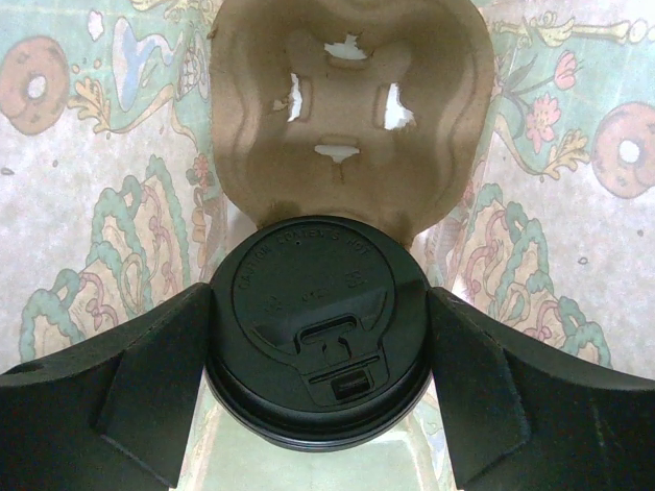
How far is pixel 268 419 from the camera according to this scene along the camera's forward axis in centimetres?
12.5

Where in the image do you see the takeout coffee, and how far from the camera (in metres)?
(319, 334), 0.137 metres

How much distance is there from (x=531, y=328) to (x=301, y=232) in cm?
8.4

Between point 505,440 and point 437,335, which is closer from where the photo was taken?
point 505,440

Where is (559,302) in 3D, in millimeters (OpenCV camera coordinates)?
(66, 16, 117)

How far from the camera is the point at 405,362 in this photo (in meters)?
0.13

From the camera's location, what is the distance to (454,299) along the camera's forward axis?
0.13 metres

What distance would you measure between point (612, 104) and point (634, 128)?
0.01m

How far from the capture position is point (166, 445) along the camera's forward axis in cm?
10.3

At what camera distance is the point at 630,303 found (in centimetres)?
9.8

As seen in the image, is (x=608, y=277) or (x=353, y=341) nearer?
(x=608, y=277)

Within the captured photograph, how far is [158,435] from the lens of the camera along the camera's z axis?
0.10 meters

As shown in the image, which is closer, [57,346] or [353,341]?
[57,346]

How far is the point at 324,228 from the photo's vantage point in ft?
0.51

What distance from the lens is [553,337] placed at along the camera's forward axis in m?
0.12

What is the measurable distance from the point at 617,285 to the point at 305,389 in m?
0.09

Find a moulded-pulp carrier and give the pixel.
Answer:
(348,109)

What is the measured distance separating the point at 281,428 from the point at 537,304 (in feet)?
0.28

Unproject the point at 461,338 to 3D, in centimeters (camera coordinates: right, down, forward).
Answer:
(3.5, 2.4, 10.8)
